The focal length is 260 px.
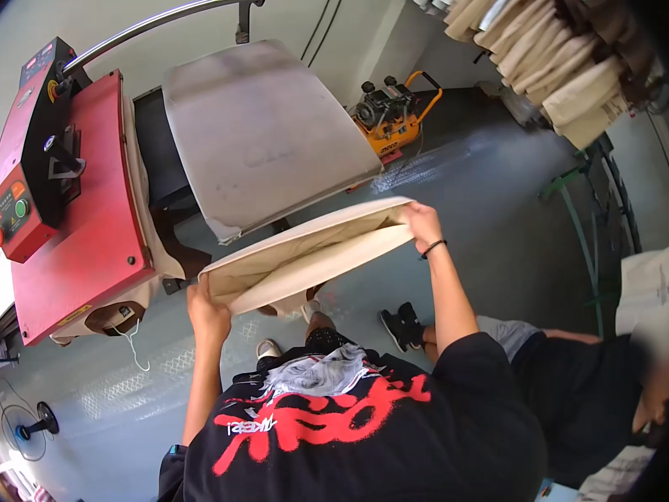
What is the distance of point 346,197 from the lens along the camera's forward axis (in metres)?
1.536

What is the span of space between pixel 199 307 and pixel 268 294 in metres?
0.126

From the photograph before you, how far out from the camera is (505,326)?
0.867 metres

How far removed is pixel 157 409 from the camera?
102.5 cm

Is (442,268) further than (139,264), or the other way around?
(442,268)

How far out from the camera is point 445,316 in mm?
416

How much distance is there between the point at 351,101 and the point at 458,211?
1096 millimetres

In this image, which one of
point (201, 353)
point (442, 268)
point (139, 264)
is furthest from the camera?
point (442, 268)

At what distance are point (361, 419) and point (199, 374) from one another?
27.4cm

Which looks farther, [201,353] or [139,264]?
[201,353]

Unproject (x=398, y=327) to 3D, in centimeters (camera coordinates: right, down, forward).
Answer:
(37.0, 43.1, 139.1)

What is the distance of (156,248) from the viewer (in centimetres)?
41.7

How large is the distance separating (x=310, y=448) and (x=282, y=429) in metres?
0.039

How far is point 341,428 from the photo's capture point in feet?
0.675

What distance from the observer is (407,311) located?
4.807ft

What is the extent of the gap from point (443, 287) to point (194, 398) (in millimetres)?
462

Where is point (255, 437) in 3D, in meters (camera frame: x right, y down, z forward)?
(-0.076, 0.189, 0.201)

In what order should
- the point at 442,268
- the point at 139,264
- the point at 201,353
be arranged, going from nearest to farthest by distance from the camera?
the point at 139,264 → the point at 201,353 → the point at 442,268

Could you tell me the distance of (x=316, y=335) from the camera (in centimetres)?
74.1

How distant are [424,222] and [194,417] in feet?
1.745

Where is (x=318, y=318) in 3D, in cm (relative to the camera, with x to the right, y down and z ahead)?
(-6.6, 29.5, 110.0)

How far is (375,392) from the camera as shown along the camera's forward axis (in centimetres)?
25.2
